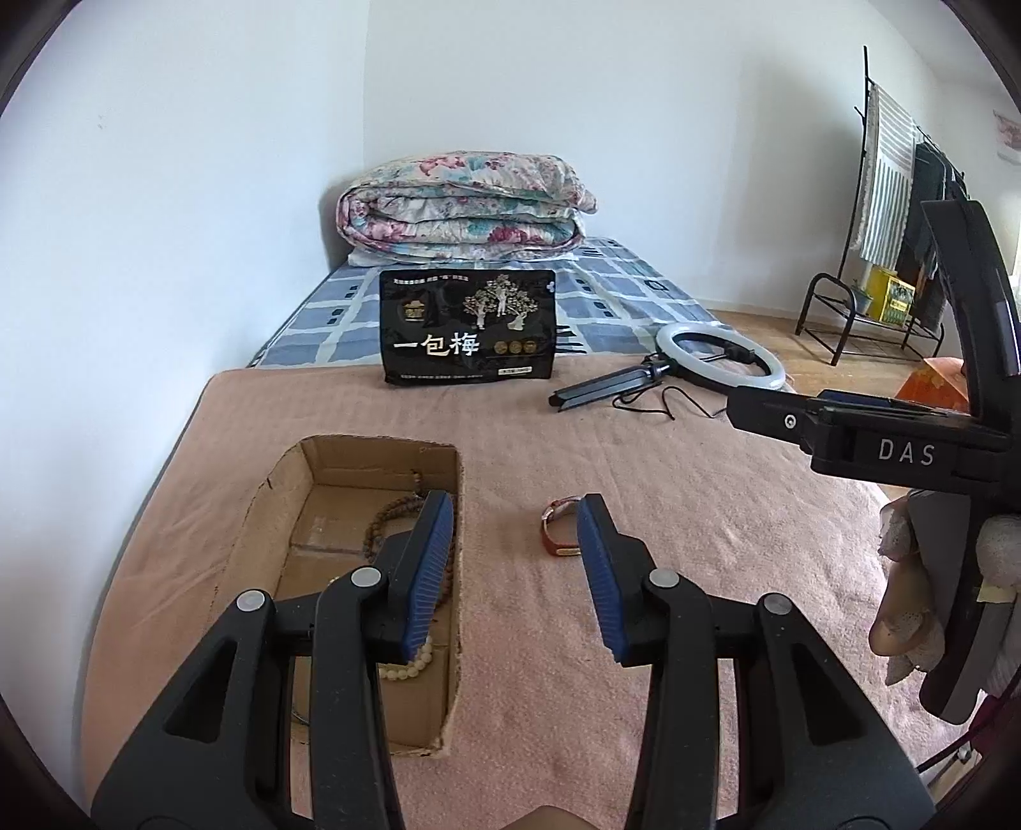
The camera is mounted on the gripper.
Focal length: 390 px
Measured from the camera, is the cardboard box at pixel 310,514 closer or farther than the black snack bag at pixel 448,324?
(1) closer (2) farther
1
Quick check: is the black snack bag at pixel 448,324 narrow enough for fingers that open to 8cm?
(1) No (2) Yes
1
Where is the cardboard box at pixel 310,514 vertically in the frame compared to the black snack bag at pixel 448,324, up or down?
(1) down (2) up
1
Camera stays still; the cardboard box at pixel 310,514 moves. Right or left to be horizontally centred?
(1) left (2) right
2
